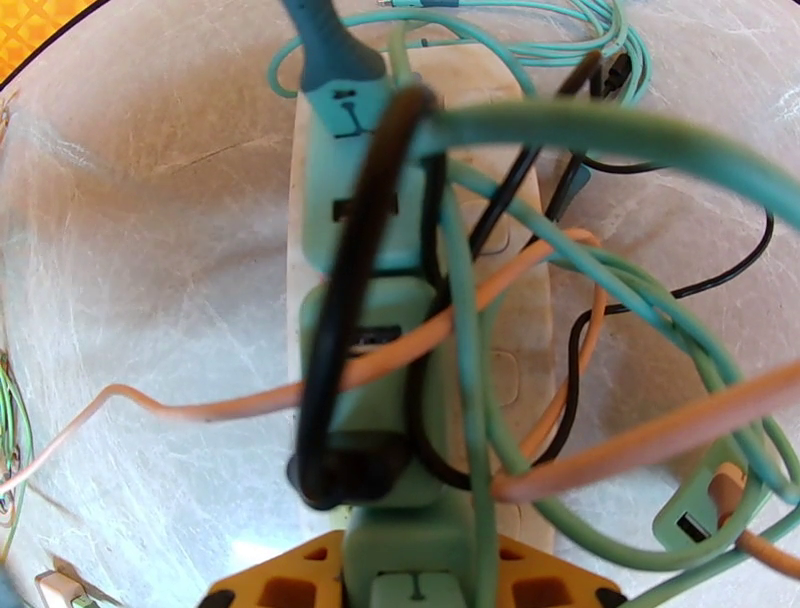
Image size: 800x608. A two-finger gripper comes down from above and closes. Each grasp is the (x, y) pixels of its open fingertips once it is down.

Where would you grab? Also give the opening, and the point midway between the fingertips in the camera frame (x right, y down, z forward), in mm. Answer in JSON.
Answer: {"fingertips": [[254, 363], [274, 443]], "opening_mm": 30, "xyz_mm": [-54, 28, 146]}

